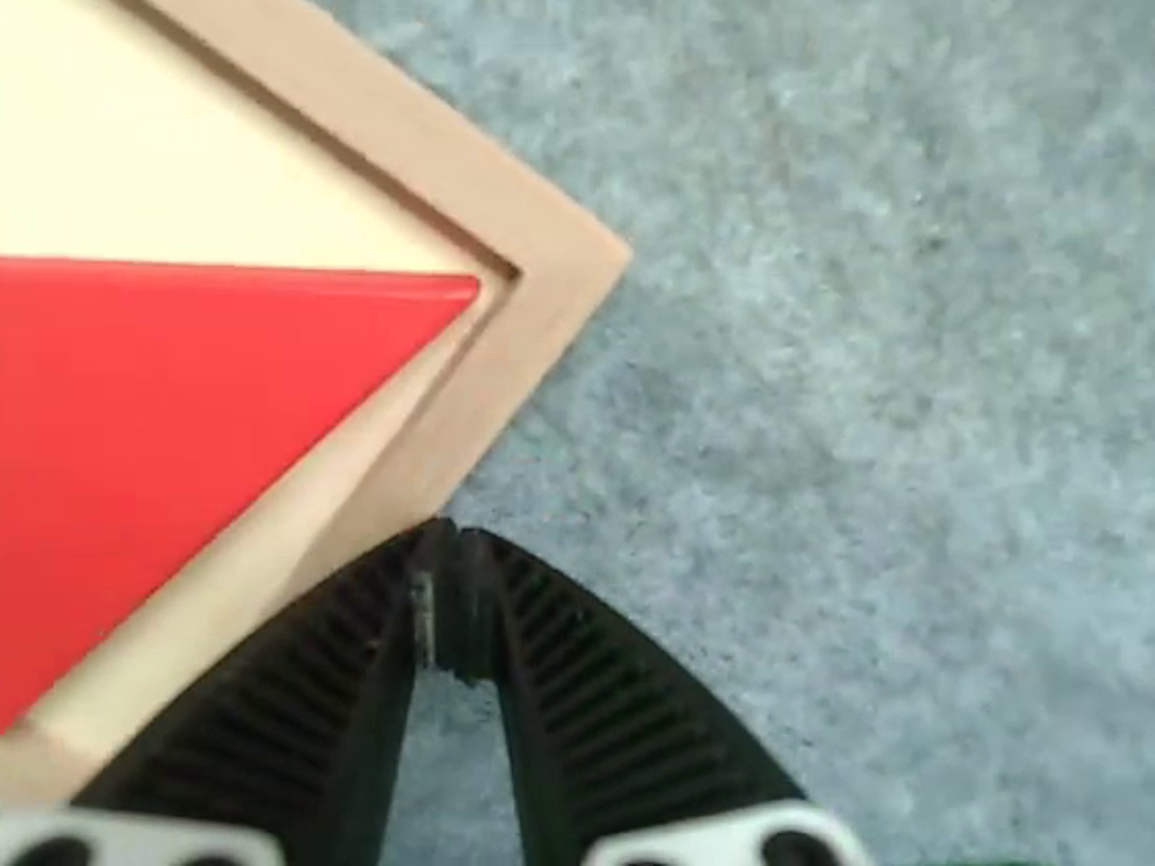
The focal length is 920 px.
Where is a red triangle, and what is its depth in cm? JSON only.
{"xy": [120, 404], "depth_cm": 11.3}
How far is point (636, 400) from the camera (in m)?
0.127
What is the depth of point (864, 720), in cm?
14.5
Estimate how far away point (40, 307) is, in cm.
11.2
